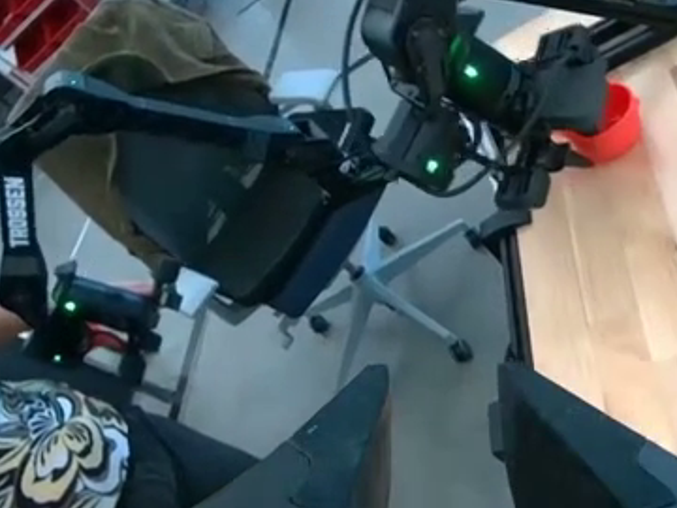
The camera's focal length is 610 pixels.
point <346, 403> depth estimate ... 9 cm.
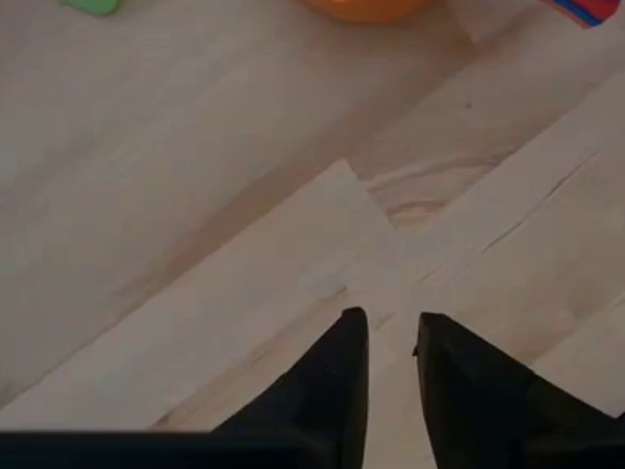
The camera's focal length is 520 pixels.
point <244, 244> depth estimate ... 23 cm.
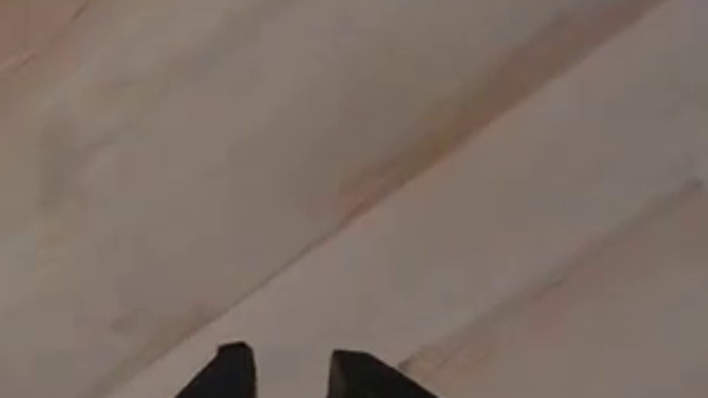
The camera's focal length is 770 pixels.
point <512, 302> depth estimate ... 24 cm.
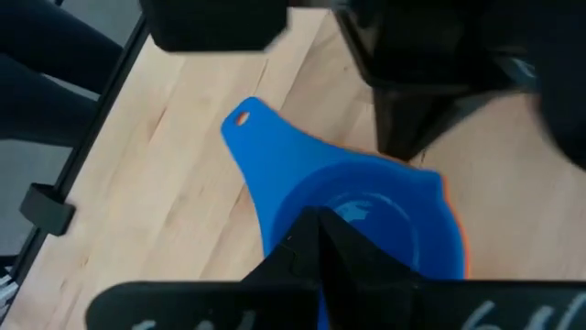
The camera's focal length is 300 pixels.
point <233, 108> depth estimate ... 22 cm.
